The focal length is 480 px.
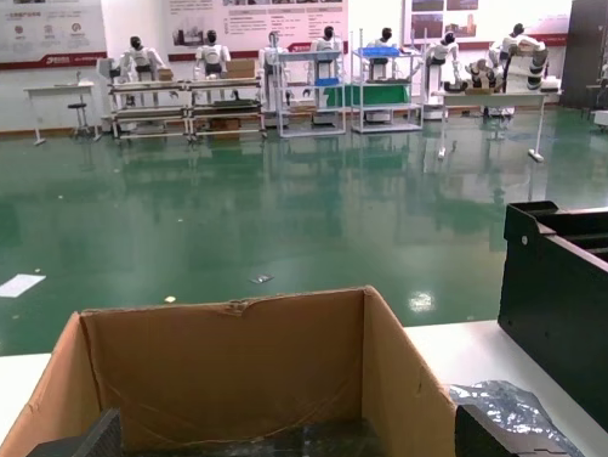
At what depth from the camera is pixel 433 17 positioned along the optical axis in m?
7.019

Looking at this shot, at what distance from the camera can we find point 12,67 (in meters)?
6.381

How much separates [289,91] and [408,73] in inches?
67.72

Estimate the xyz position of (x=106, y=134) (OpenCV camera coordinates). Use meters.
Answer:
(-2.963, -1.410, 6.922)

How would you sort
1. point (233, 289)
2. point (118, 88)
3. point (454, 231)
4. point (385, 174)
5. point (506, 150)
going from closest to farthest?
point (233, 289)
point (454, 231)
point (385, 174)
point (506, 150)
point (118, 88)

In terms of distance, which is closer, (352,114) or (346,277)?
(346,277)

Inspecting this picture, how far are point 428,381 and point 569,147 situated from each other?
5882mm

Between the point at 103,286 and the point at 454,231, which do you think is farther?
the point at 454,231

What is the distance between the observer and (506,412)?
46.6 centimetres

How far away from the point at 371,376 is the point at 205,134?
6.561 metres

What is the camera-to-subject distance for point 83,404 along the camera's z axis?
14.29 inches

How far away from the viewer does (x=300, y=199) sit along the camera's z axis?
4011mm

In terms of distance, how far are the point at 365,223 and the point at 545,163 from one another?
244.9 centimetres

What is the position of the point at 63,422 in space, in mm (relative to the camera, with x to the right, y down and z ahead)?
(-169, 136, 324)

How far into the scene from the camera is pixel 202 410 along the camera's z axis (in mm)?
417

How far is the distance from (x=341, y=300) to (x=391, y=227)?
301.3 centimetres

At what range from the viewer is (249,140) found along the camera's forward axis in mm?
6553

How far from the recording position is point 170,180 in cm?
470.1

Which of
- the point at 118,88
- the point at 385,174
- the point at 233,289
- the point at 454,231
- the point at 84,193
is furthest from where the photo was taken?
the point at 118,88

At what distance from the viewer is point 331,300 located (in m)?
0.395

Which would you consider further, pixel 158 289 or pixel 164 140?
pixel 164 140

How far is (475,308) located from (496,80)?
10.123ft

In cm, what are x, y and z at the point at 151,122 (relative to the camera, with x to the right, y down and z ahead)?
(-220.4, -153.2, 671.0)
